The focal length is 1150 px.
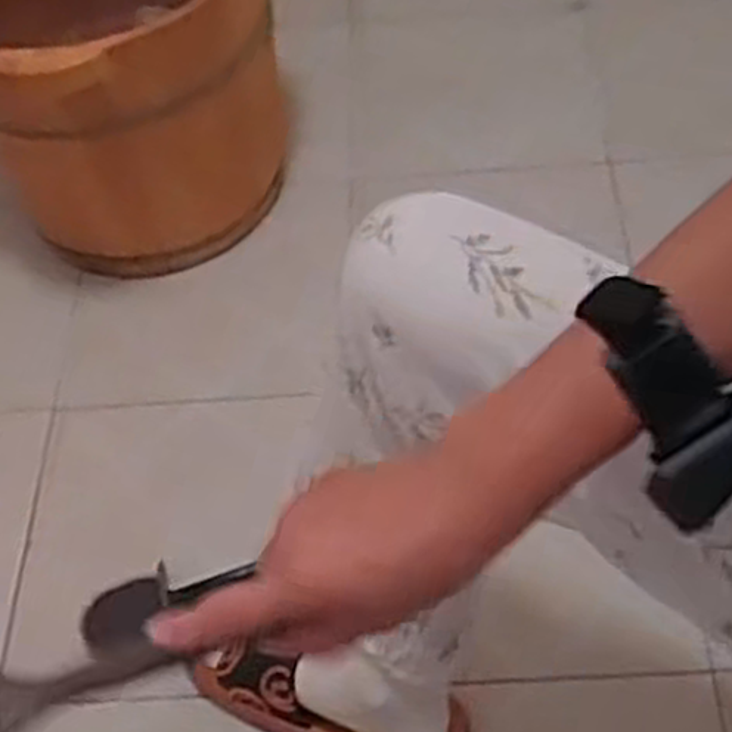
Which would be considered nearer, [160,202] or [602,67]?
[160,202]

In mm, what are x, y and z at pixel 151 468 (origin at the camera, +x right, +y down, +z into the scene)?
(-199, 94, 1084)

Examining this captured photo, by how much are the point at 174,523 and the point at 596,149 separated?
0.657 m

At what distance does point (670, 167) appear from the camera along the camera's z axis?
1277mm

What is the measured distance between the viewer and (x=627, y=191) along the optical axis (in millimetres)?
1271

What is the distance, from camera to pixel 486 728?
3.083ft

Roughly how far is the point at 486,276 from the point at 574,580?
455 millimetres

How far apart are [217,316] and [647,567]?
2.313 feet

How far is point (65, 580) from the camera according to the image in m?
1.019

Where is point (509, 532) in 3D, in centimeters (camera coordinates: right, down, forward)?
(5.9, 6.7, 47.4)

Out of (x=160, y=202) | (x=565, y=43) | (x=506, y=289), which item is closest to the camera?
(x=506, y=289)

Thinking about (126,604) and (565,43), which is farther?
(565,43)

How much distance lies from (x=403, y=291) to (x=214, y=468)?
0.529m

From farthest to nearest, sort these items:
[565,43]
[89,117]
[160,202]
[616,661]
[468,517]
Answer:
[565,43]
[160,202]
[89,117]
[616,661]
[468,517]

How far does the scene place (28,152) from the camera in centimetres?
107.1

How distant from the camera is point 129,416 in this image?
44.21 inches

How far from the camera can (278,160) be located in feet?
3.951

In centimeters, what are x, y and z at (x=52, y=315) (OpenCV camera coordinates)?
(-33.0, -5.5, 122.2)

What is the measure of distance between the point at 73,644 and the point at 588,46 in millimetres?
994

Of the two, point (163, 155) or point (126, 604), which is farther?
point (163, 155)

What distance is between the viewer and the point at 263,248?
4.005 ft

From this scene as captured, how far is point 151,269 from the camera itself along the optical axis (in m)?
1.249

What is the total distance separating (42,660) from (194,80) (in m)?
0.524
